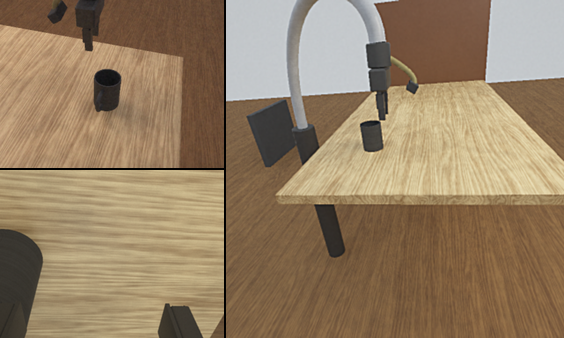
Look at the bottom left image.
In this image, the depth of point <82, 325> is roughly 287 mm.
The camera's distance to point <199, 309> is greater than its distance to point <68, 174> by 115 mm.
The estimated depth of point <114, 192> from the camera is 191 mm.
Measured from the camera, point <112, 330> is 299 mm away.
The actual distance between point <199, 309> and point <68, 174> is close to 233 mm.
